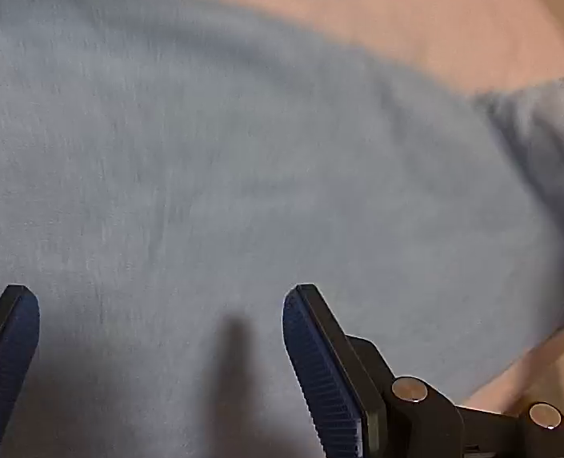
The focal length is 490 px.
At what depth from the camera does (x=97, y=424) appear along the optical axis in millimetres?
115

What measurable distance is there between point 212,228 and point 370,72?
0.14 metres

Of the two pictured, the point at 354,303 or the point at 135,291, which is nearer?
the point at 135,291

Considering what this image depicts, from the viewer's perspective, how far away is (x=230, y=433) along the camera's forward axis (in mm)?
136

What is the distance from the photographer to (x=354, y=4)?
29.6 centimetres

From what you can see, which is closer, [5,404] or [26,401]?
[5,404]

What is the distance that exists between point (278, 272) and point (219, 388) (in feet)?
0.14

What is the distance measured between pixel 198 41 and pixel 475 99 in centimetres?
21.2

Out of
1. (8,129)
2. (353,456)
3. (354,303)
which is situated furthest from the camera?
(354,303)

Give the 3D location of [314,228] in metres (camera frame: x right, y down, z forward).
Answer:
(0.012, 0.000, 0.181)

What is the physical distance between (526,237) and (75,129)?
25.3 centimetres

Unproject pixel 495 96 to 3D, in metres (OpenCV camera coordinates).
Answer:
(0.154, -0.086, 0.318)

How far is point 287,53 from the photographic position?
217mm

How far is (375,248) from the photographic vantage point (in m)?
0.20

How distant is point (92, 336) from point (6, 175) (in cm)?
5.1

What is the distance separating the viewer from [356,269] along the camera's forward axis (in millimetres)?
185

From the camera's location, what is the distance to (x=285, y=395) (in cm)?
15.0

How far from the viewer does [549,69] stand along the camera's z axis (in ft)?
1.63

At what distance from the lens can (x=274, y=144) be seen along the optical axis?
0.19m

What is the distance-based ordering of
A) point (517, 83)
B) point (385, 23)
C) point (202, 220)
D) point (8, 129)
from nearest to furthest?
point (8, 129)
point (202, 220)
point (385, 23)
point (517, 83)

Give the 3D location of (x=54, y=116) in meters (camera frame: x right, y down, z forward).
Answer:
(-0.070, -0.034, 0.139)

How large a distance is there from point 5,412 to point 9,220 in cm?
5.9

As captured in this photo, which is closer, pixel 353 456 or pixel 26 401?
pixel 353 456
